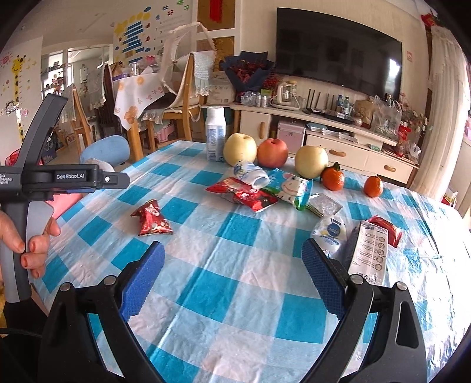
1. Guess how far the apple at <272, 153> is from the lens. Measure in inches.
about 15.8 in
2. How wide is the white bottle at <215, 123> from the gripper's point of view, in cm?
about 4.7 cm
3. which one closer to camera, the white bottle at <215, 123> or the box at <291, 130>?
the white bottle
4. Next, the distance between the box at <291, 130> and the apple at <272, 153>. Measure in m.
about 1.021 m
